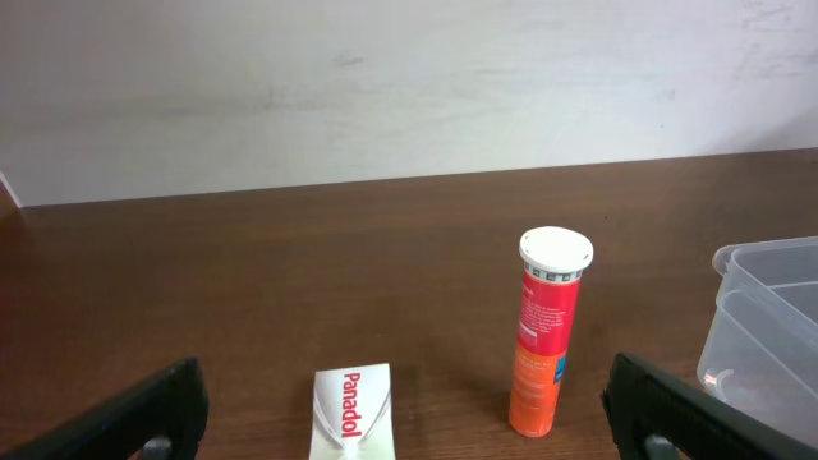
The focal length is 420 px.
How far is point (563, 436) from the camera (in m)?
0.259
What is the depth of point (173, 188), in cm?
61.4
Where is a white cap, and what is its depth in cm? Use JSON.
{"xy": [555, 248], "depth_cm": 20.0}
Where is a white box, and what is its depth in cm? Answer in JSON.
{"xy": [350, 390], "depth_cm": 26.2}
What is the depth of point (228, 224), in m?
0.530
